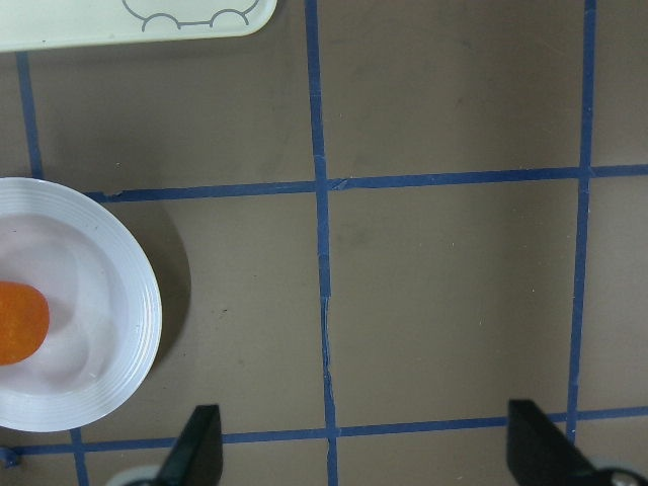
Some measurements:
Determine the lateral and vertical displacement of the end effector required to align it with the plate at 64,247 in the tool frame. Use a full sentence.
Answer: To center the plate at 64,247 on the tool axis, the gripper moves 24.1 centimeters to the left and 2.6 centimeters up.
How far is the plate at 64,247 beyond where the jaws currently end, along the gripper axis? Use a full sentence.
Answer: The fingertips would draw level with the plate at 64,247 after a forward move of 25.3 centimeters.
